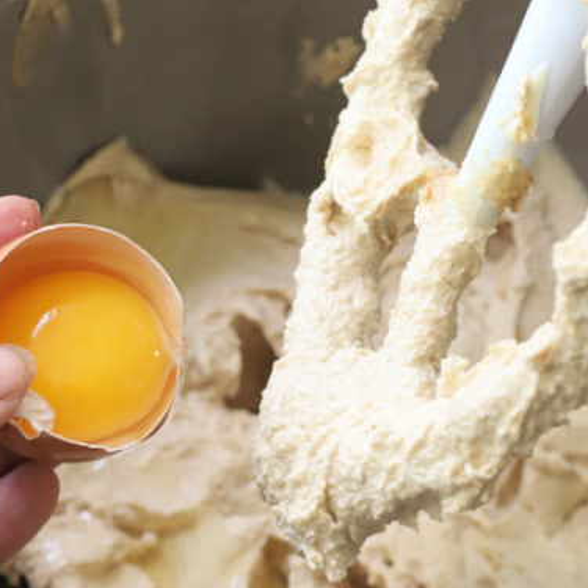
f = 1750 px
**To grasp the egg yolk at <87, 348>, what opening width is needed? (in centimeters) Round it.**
3

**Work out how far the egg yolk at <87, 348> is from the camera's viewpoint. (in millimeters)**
323

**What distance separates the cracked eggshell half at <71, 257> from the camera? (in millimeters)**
328

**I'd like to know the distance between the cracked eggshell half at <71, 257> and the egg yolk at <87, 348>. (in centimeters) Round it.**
2

